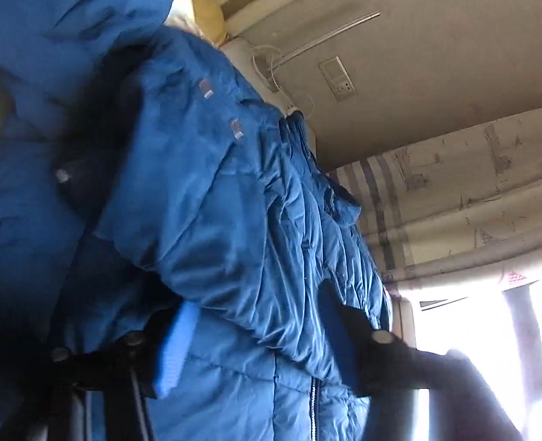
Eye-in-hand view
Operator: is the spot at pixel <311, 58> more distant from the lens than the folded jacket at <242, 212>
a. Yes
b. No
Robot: a.
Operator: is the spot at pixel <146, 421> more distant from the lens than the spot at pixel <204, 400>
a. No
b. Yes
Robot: a.
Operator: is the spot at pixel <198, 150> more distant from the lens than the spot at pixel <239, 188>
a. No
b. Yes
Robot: a.
